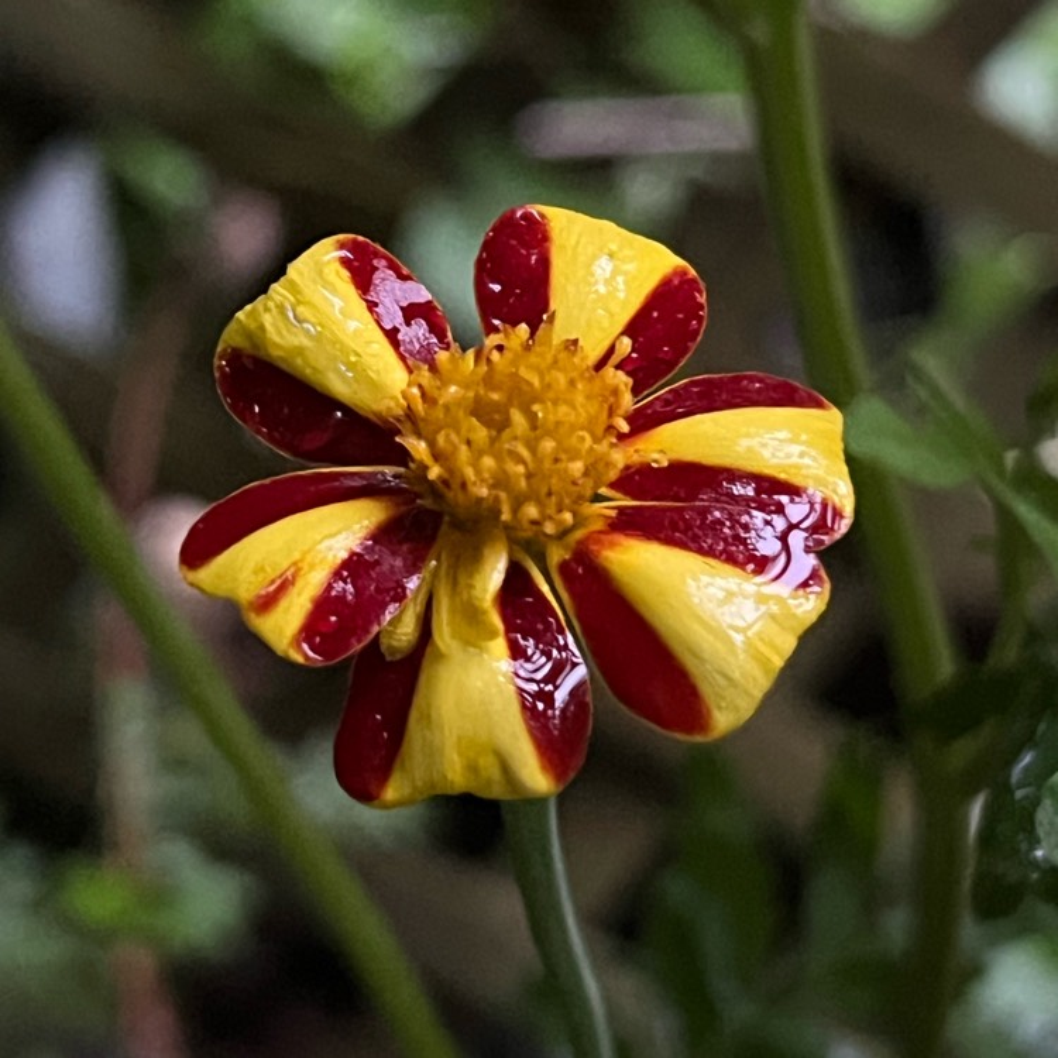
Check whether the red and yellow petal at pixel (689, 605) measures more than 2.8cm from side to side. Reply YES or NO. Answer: NO
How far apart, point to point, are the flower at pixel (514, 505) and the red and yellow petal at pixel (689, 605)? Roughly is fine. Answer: 1cm
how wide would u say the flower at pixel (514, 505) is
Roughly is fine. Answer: 3cm
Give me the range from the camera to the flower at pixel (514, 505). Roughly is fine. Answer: 12cm
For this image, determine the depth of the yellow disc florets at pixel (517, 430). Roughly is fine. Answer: 12cm
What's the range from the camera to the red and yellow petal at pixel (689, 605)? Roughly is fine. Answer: 11cm
